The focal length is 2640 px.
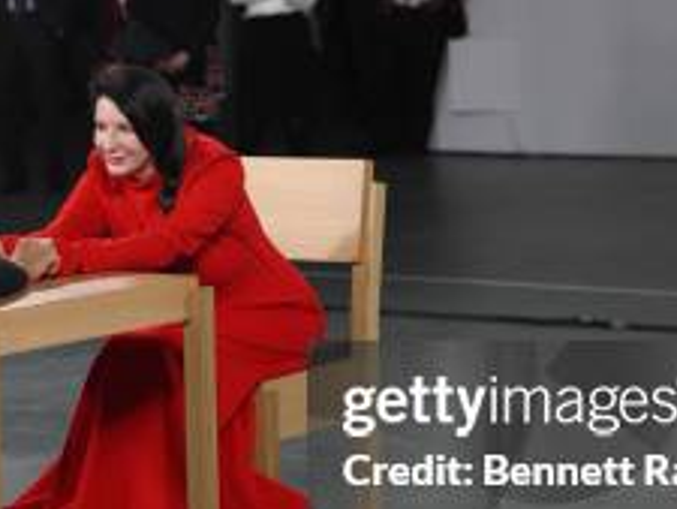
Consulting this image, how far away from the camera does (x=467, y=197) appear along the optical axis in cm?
1116

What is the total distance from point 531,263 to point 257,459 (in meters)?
3.90

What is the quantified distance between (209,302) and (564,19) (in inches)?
313

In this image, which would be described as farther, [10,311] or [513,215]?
[513,215]

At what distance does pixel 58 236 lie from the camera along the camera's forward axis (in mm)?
5165

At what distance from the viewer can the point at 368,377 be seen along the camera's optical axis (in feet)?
18.3

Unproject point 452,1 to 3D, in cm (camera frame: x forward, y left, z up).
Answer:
(1283, -55, 122)

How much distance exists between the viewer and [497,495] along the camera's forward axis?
17.9 ft

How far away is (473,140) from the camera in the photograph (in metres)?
13.0

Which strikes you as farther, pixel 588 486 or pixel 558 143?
pixel 558 143

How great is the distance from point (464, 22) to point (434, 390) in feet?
29.1

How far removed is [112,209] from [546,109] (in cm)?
780

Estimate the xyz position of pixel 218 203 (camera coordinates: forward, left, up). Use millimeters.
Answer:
(5000, 227, 97)

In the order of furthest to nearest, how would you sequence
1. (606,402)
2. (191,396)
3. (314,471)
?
(314,471), (191,396), (606,402)

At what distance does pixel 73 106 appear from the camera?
12.3 meters

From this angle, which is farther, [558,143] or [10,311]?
[558,143]

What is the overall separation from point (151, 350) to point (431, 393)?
118 centimetres

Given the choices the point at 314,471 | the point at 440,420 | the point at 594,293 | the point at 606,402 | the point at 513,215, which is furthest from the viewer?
the point at 513,215

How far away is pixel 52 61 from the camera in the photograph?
11.0 metres

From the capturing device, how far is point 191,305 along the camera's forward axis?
190 inches

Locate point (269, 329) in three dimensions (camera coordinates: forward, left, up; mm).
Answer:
(5162, 135, -147)

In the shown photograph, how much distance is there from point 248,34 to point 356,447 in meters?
6.12

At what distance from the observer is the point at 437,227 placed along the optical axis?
33.3 feet
